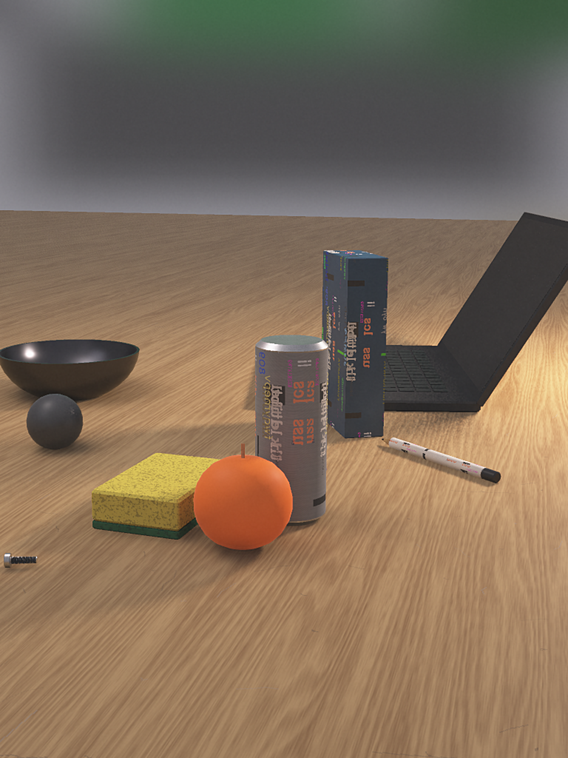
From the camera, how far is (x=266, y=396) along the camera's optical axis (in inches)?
28.86

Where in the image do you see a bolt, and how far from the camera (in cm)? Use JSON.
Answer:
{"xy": [18, 559], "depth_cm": 66.7}

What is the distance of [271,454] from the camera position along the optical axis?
0.739 metres

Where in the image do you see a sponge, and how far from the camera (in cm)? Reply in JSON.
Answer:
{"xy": [151, 497], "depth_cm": 72.1}

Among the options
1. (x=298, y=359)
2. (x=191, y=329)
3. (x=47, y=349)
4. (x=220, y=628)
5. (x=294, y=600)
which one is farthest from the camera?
(x=191, y=329)

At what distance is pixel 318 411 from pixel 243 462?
0.077 m

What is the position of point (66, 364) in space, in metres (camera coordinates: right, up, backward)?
(-0.230, 0.015, -1.087)

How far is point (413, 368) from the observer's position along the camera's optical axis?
1.276 m

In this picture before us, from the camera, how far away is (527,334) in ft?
3.552

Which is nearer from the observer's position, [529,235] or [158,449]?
[158,449]

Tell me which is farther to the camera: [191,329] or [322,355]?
[191,329]

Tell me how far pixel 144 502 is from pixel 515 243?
2.578 feet

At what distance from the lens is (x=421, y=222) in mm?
4908

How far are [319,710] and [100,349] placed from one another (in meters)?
0.799

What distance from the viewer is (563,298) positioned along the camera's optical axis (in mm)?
2075

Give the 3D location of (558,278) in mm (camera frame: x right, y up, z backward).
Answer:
(287, 105, -1074)

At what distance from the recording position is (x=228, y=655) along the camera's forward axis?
55.1cm

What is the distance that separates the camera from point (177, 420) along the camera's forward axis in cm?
105.9

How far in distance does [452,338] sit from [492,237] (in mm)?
2633
